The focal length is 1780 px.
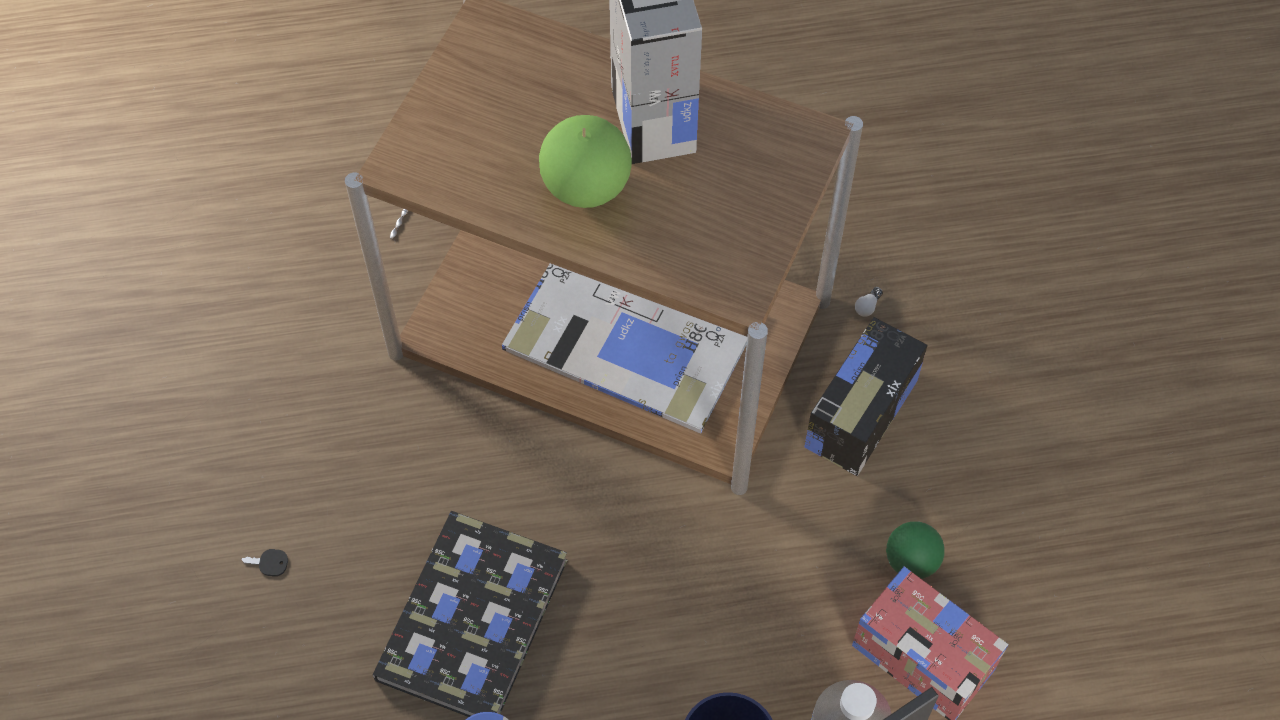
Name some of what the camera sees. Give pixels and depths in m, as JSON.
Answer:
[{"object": "book", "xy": [626, 346], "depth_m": 1.855}, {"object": "bulb", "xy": [868, 302], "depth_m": 1.888}]

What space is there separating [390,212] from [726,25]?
0.461m

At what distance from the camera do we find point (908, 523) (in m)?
1.738

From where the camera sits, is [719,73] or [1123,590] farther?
[719,73]

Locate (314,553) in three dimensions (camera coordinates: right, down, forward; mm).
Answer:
(-324, 193, 1771)

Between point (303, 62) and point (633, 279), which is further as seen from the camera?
point (303, 62)

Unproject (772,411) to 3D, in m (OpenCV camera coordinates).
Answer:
(0.137, 0.053, 1.842)

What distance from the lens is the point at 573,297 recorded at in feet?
6.180

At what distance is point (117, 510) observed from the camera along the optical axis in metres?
1.793

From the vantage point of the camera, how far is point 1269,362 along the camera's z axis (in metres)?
1.878

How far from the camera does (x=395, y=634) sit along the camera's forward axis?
5.607 ft

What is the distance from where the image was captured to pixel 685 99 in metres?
1.543

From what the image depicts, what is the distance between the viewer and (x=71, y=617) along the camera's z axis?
1.738 meters

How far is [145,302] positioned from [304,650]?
17.44 inches

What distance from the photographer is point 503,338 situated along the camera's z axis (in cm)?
187.0

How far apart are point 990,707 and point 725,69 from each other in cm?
79.9

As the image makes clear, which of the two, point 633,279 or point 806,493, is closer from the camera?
point 633,279

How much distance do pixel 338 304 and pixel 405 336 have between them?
0.306 ft
